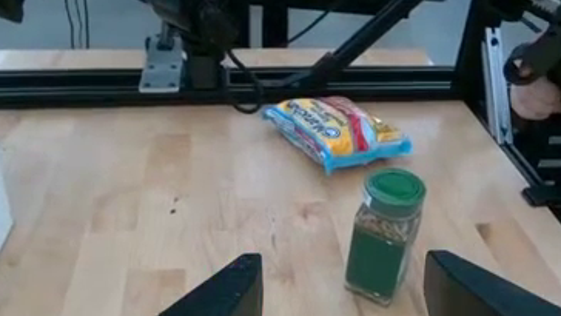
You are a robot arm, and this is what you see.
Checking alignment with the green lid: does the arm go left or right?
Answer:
Right.
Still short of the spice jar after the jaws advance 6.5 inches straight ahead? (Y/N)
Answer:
Y.
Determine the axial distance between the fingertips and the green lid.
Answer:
9.6 inches.
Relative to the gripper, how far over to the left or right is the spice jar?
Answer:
Right 2.2 inches.
